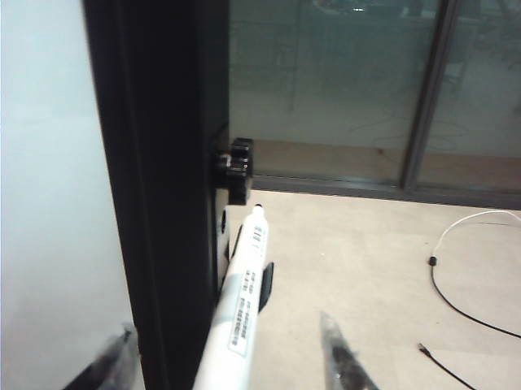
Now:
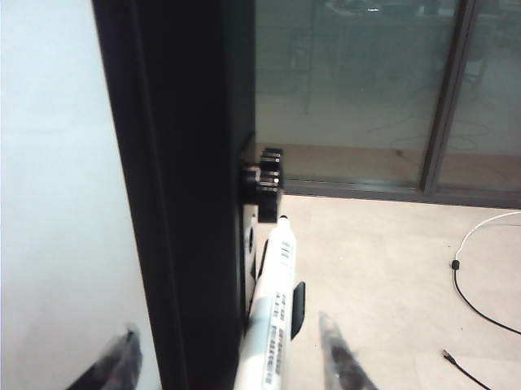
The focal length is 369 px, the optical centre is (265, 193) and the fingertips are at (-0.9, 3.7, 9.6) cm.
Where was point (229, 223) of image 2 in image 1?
[203, 205]
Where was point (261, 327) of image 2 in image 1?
[231, 299]
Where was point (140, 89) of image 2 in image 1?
[125, 82]
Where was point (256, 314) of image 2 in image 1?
[227, 288]
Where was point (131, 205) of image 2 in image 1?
[114, 198]
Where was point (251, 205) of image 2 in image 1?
[223, 189]
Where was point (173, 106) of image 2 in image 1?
[155, 98]
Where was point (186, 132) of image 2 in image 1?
[165, 121]
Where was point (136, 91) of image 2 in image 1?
[121, 83]
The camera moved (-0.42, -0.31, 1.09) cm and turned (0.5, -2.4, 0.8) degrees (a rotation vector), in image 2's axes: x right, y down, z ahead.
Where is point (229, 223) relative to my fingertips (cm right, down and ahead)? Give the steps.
In image 1: (203, 205)
Lens distortion: small
Corrected for the turn = (203, 205) rotated by (-0.5, 2.4, -0.8) degrees = (219, 209)
Disparity in y = 209 − 223 = -14 px
Pixels from centre = 209 − 193 = 16 px
Depth = (focal length × move down − pixels from centre × move ahead) ÷ disparity = (369 × (-0.31) − 16 × 1.09) ÷ (-14) = (-114.39 − 17.44) ÷ (-14) = -131.83 ÷ (-14) = 9.4 cm
Right of the camera = (x − centre x) × depth ÷ focal length = (229 − 265) × 9.4 ÷ 369 = -0.9 cm
Down from the camera = (y − centre y) × depth ÷ focal length = (223 − 193) × 9.4 ÷ 369 = 0.8 cm
Offset = (right, down, depth) − fingertips = (-0.9, 0.8, 9.4) − (-0.9, 3.7, 9.6) = (0.0, -2.9, -0.2) cm
Between the fingers? no
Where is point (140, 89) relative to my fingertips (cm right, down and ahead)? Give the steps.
In image 1: (125, 82)
Lens distortion: small
Corrected for the turn = (125, 82) rotated by (-0.5, 2.4, -0.8) degrees = (141, 89)
Disparity in x = 141 − 140 = 1 px, too small to triangulate
Depth ≈ 8.2 cm
Right of the camera = (x − centre x) × depth ÷ focal length = (140 − 265) × 8.2 ÷ 369 = -2.8 cm
Down from the camera = (y − centre y) × depth ÷ focal length = (89 − 193) × 8.2 ÷ 369 = -2.3 cm
Offset = (right, down, depth) − fingertips = (-2.8, -2.3, 8.2) − (-0.9, 3.7, 9.6) = (-1.9, -6.0, -1.4) cm
Between the fingers? no
